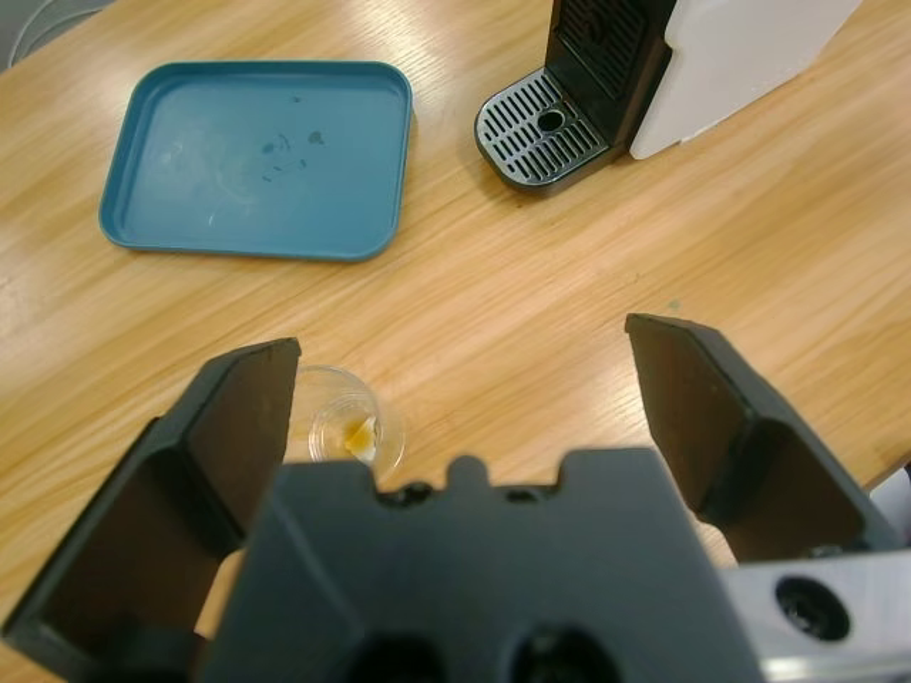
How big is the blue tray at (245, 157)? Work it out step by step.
True size ≈ 24.1 cm
Edges: (117, 148), (405, 164)
Size in pixels = sqrt((405 - 117)^2 + (164 - 148)^2) = 288 px
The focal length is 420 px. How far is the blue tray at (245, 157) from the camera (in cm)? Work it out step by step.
Distance from the camera = focal length * true size / size in pixels = 420 * 24.1 / 288 = 35.1 cm
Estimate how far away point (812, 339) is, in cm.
29.2
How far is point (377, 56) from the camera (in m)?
0.354
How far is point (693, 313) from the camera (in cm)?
30.1
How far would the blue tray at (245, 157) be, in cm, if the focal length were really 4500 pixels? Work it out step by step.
Distance from the camera = focal length * true size / size in pixels = 4500 * 24.1 / 288 = 376.6 cm
